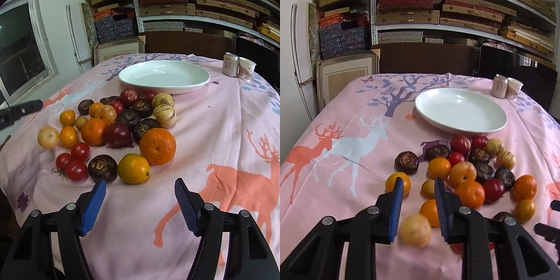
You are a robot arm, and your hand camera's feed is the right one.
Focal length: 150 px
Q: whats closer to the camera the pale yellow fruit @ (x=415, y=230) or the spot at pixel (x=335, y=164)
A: the pale yellow fruit @ (x=415, y=230)
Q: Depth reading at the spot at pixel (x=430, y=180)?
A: ~22.2 cm
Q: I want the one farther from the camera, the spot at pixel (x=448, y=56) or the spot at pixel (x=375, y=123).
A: the spot at pixel (x=448, y=56)
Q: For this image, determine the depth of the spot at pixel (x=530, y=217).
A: ~16.1 cm
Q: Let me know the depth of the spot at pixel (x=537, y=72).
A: ~102.9 cm
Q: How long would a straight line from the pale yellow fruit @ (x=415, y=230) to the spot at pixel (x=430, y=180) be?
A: ~9.5 cm
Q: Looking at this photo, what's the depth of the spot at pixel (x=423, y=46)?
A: ~110.7 cm
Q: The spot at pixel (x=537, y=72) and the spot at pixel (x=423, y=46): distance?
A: ~112.3 cm
